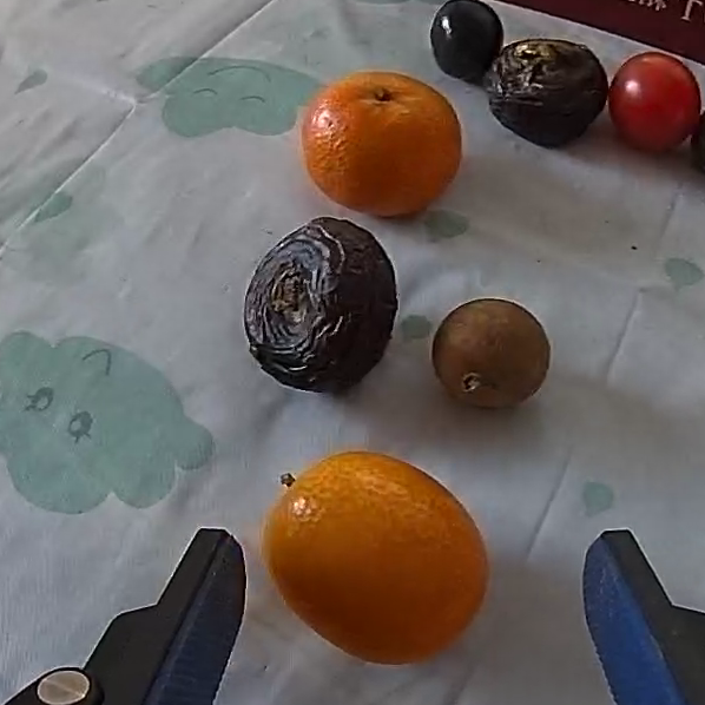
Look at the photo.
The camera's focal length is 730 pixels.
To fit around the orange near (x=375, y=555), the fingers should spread 4 cm.
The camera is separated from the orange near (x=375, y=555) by 12 cm.
